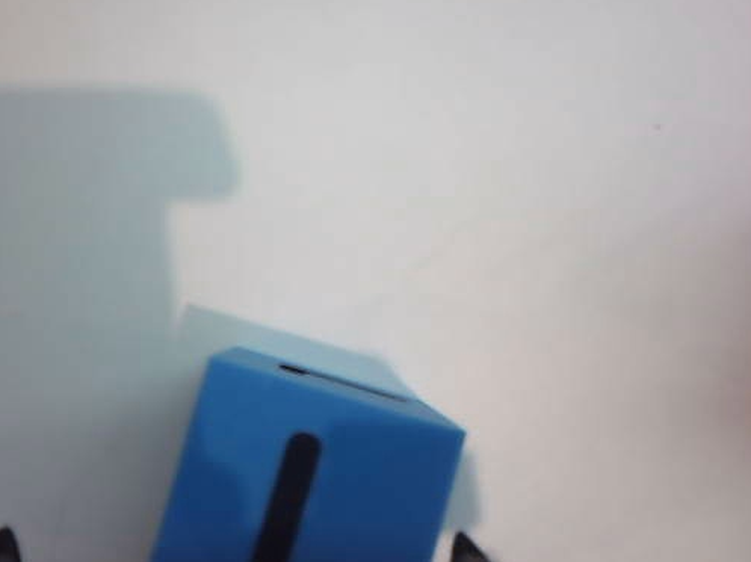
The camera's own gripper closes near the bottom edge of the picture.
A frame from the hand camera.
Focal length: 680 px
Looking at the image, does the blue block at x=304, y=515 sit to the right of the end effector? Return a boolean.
true
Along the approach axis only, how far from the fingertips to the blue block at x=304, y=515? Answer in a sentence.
Looking down the gripper's axis, the fingertips are behind the blue block at x=304, y=515 by 26 millimeters.
